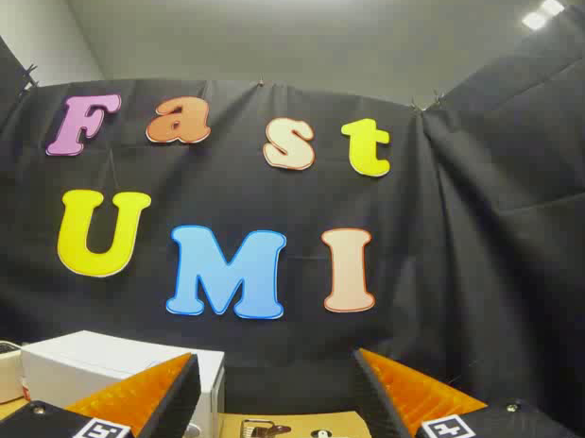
What's the depth of pixel (511, 310) in this frame? [centimeters]
Answer:
64.3 centimeters
What's the camera depth reading for pixel (426, 235)? [centimeters]
Answer:
98.7 centimeters
What's the distance to pixel (102, 427) from the camera position? [centimeters]
Answer:
5.8 centimeters
am i right that pixel (215, 106) is further from camera than pixel (112, 278)
Answer:
yes
Determine whether pixel (503, 184) is positioned at a distance of less than 43 centimeters from the camera.
Answer:
no
So how far away from us is pixel (522, 232) in this picture? [centimeters]
Answer:
65.8 centimeters
